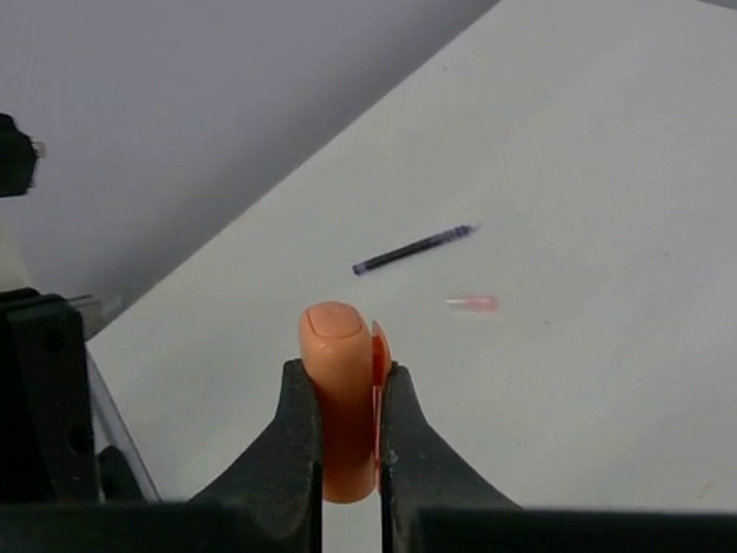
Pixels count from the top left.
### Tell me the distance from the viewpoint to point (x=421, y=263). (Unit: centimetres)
~59.0 centimetres

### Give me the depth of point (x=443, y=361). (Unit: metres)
~0.523 metres

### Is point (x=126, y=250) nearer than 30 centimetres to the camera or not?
No

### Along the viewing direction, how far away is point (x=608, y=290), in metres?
~0.505 metres

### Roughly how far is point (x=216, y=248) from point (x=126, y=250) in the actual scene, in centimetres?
~11.5 centimetres

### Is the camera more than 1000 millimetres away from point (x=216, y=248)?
No

